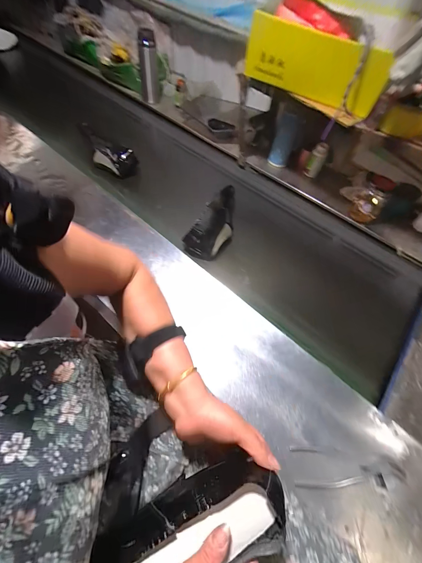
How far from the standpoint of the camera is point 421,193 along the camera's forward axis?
0.778 m

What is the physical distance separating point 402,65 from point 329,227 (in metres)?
0.421

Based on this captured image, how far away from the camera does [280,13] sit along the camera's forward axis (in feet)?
1.631

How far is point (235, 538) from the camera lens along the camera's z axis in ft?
0.873

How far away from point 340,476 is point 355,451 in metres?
0.050

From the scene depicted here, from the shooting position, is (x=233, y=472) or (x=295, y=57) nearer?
(x=233, y=472)

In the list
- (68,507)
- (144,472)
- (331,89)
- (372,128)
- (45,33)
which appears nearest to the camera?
(68,507)

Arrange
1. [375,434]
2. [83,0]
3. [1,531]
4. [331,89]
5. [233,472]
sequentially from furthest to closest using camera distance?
[83,0], [331,89], [375,434], [233,472], [1,531]

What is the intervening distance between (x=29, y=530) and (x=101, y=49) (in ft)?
4.925

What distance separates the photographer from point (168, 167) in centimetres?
106.9

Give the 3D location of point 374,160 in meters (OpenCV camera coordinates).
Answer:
(0.575, -0.427, 0.859)

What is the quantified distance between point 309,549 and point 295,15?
37.36 inches

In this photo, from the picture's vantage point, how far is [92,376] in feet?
0.757

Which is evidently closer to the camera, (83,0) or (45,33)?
(83,0)

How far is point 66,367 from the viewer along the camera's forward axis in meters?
0.193

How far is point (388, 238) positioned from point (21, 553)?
964mm

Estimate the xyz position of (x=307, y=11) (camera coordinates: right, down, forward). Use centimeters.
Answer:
(21.3, -59.9, 54.1)

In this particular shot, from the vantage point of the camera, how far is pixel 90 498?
19.6 centimetres

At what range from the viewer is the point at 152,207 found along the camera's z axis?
82.3cm

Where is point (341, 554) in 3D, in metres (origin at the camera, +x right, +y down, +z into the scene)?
(0.180, 0.376, 0.336)

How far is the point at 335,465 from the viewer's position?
416 mm

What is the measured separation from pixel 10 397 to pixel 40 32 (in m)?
2.110
